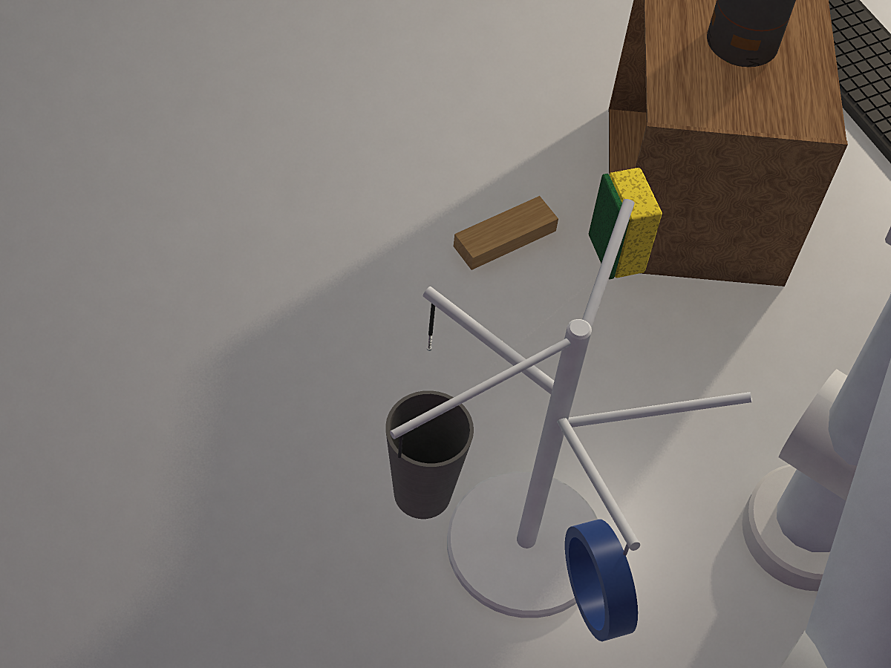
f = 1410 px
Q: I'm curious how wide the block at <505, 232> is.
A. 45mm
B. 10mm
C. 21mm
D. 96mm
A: A
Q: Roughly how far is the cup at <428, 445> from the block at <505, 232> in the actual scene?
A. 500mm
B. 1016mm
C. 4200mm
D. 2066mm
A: A
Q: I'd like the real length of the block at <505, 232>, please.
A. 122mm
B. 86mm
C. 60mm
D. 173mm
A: A
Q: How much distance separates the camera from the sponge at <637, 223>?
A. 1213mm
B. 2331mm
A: A
